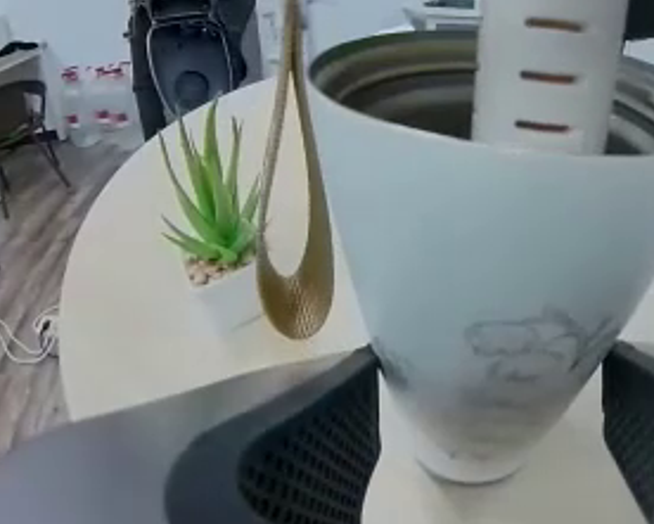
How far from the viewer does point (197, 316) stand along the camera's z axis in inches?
10.30

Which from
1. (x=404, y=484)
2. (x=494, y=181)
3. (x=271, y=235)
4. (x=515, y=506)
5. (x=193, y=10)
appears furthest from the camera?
(x=193, y=10)

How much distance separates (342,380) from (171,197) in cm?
34.5

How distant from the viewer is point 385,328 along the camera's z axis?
0.071 metres

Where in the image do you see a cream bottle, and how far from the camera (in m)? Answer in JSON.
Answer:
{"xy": [496, 269], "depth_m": 0.041}

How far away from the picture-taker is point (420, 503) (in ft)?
0.482

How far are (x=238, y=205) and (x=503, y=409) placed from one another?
0.174 meters

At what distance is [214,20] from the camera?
1.313m

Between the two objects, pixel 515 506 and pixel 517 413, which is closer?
pixel 517 413

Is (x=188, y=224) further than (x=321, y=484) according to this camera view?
Yes

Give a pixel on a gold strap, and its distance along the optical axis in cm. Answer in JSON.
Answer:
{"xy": [292, 216], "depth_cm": 32.1}

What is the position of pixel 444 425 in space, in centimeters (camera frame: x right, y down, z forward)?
(2.7, 4.3, 8.9)

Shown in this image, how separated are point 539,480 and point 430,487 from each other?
0.158 feet

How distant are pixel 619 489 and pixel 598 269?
6.21 inches

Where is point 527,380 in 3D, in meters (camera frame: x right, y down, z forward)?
(0.035, 0.024, 0.060)

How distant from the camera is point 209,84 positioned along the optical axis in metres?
1.472

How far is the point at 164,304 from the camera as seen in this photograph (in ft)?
0.896

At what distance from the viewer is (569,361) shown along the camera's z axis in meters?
0.054

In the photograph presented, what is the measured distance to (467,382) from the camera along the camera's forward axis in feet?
0.216
